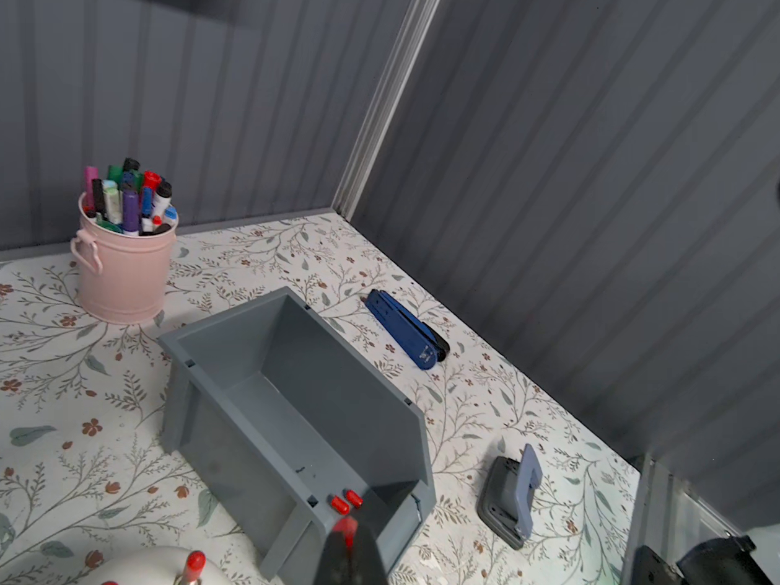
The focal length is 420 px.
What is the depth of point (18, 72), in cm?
41.9
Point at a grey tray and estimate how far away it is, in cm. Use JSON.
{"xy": [289, 425], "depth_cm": 47.0}
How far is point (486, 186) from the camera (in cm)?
76.6
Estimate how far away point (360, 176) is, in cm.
91.2
